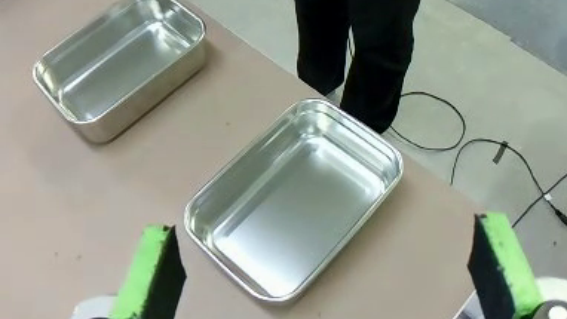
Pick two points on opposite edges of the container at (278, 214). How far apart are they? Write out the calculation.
True span ≈ 18.6 cm
Edges: (225, 270), (359, 123)
Span in the image = √((359 − 225)² + (270 − 123)²) = 199 px
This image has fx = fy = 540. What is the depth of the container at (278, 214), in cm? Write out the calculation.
Distance from the camera = focal length × true span ÷ span in the image = 540 × 18.6 ÷ 199 = 50.5 cm
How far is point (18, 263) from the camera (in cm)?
47.4
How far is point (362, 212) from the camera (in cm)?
45.5
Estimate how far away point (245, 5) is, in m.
1.96
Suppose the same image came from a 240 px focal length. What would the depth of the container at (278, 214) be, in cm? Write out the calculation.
Distance from the camera = focal length × true span ÷ span in the image = 240 × 18.6 ÷ 199 = 22.4 cm
